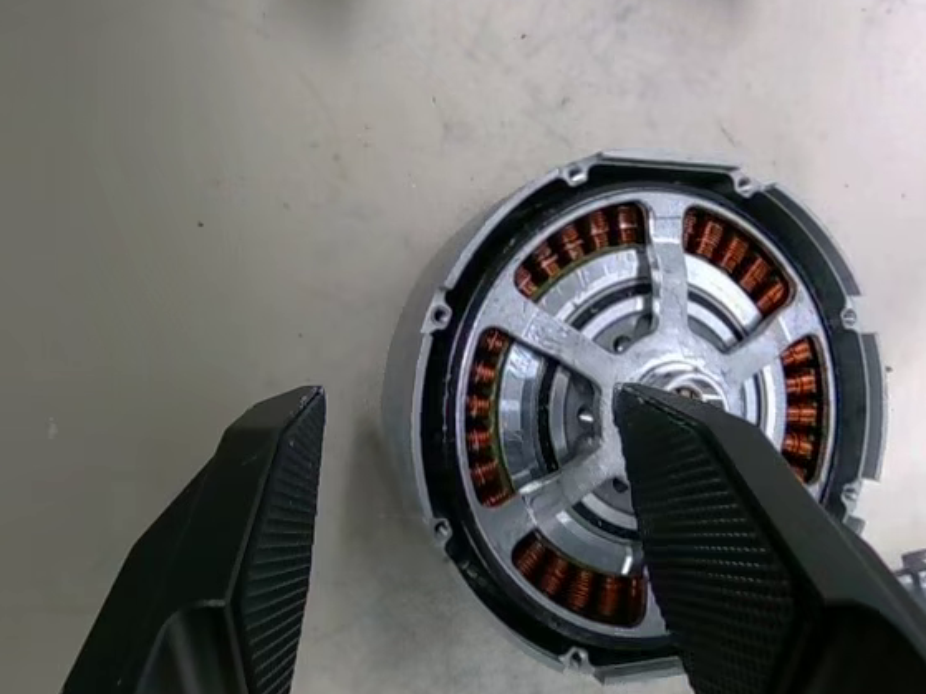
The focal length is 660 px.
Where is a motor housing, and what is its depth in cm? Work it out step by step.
Position in the image: (588, 370)
Edge pixels: (444, 548), (832, 242)
Size in the image = √((832 − 444)² + (548 − 242)²) = 494 px
Real size ≈ 9.1 cm
Depth = focal length × real size ÷ size in the image = 660 × 9.1 ÷ 494 = 12.2 cm
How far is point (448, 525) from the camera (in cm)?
11.1
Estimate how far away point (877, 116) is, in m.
0.16
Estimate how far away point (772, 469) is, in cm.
7.2
